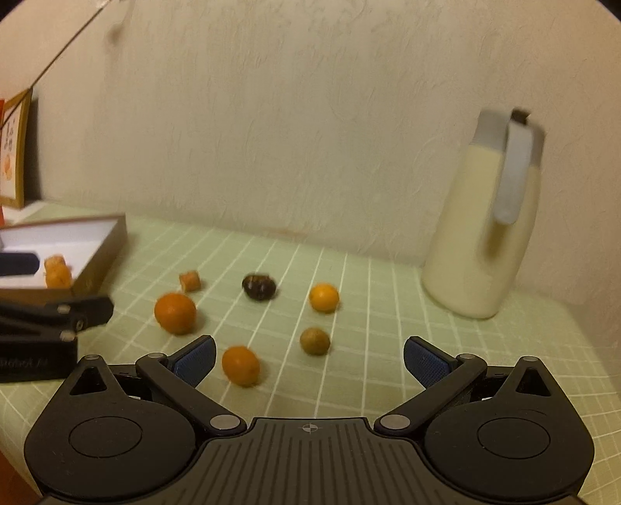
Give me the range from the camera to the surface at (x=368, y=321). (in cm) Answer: 32.7 cm from the camera.
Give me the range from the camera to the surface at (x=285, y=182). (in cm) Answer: 45.6 cm from the camera.
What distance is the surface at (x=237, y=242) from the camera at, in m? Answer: 0.449 m from the camera.
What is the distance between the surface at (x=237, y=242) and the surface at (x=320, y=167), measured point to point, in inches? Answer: Just about 6.9 in.
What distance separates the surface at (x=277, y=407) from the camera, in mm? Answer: Roughly 216 mm from the viewpoint.
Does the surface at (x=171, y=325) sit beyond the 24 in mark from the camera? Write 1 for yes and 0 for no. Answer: 0
